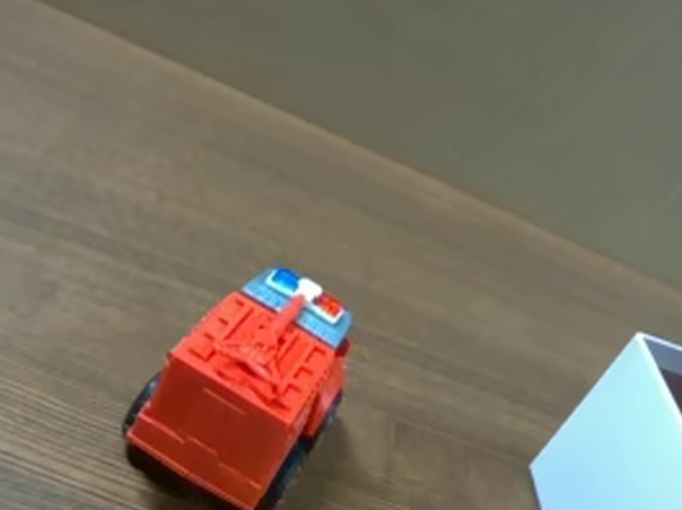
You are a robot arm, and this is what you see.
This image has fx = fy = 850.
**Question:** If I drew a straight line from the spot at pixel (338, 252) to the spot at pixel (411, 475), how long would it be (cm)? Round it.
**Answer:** 16 cm.

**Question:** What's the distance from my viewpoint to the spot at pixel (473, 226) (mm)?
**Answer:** 598 mm.

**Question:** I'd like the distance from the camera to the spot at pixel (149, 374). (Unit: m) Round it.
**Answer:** 0.35 m.

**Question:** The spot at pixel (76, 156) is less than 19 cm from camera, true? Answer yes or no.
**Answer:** No.

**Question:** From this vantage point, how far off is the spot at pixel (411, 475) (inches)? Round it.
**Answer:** 14 in.

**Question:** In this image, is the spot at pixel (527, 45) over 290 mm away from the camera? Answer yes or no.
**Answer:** Yes.

